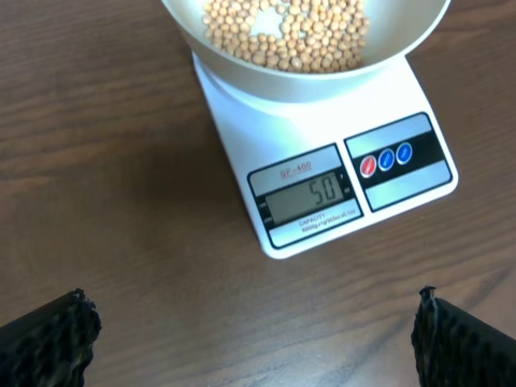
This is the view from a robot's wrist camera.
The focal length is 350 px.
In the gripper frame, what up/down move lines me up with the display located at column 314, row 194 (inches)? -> 1.3 in down
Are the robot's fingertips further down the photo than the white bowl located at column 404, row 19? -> Yes
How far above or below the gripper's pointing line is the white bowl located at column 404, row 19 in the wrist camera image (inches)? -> 2.9 in up
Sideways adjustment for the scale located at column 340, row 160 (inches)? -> 2.3 in to the right
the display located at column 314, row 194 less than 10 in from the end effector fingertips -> Yes
